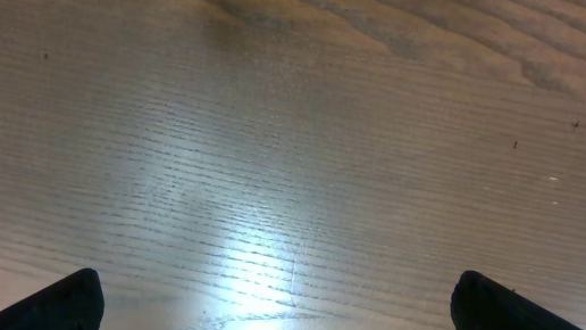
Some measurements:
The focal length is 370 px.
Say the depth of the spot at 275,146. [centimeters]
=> 22.3cm
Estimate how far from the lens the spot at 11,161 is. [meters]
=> 0.208m
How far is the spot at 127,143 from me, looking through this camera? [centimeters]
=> 21.3cm
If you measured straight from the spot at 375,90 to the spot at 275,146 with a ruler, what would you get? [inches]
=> 2.7in
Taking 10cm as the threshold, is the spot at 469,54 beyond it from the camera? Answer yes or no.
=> Yes
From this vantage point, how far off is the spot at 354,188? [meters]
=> 0.238m
